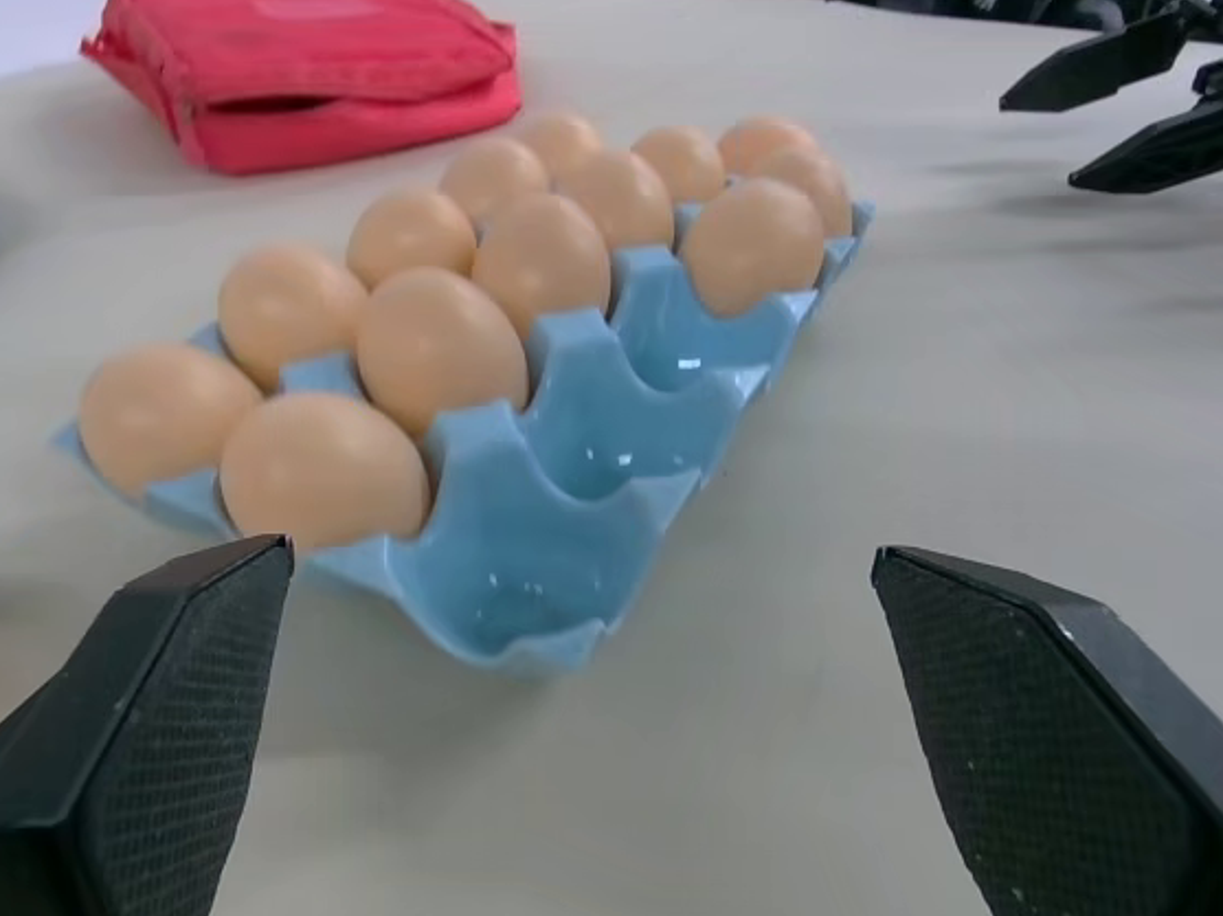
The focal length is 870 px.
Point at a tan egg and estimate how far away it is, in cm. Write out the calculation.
Pixel: (161, 407)
Edges: (109, 481), (203, 351)
Span in the image = √((203 − 109)² + (481 − 351)²) = 160 px
Physical span ≈ 3.5 cm
Distance from the camera = focal length × physical span ÷ span in the image = 870 × 3.5 ÷ 160 = 19.0 cm
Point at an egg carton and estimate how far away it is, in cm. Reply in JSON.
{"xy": [560, 495], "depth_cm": 18.1}
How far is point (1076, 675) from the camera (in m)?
0.067
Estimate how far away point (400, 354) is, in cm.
19.0
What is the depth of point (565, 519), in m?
0.178
